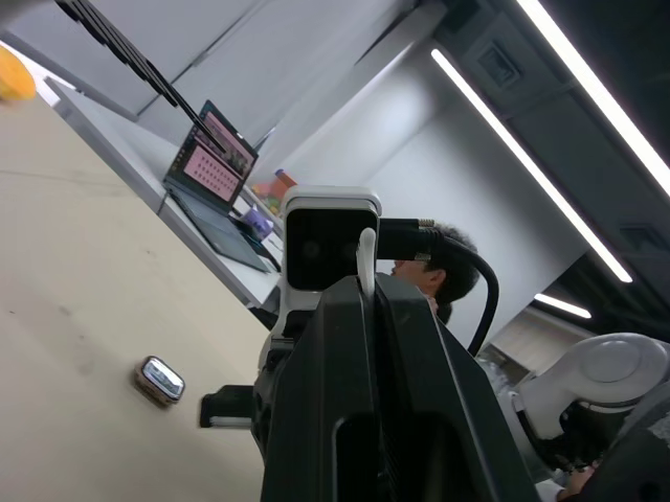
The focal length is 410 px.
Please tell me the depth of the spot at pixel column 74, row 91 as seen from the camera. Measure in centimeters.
From the lens, the spot at pixel column 74, row 91 is about 104.2 centimeters away.
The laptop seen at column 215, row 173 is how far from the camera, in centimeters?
The laptop seen at column 215, row 173 appears at a camera distance of 117.1 centimeters.
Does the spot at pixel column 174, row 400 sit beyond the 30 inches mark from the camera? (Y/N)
N.
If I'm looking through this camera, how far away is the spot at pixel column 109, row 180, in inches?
Seen from the camera, the spot at pixel column 109, row 180 lies at a depth of 24.8 inches.
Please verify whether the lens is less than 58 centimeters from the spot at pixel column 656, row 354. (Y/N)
Y.
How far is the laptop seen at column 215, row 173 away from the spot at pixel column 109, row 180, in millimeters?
The real-world distance between the laptop seen at column 215, row 173 and the spot at pixel column 109, row 180 is approximately 553 millimeters.
